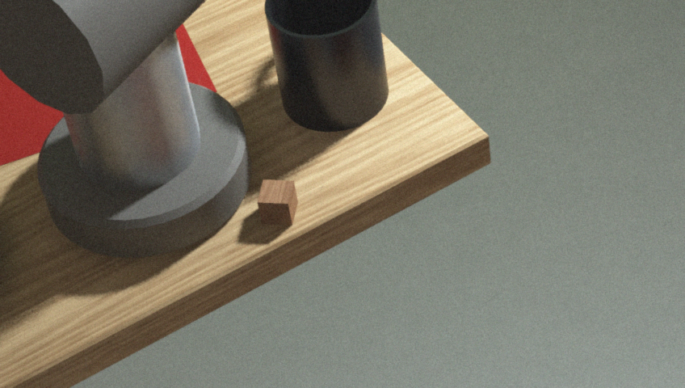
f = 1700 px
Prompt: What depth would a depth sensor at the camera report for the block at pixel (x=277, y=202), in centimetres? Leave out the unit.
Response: 108.5

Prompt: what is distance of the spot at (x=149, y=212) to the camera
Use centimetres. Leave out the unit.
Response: 107.1

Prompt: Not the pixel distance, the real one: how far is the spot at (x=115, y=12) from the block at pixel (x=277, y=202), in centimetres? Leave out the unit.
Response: 18.4

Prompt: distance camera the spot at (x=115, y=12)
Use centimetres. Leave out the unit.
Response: 96.3

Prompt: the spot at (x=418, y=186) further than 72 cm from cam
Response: Yep.

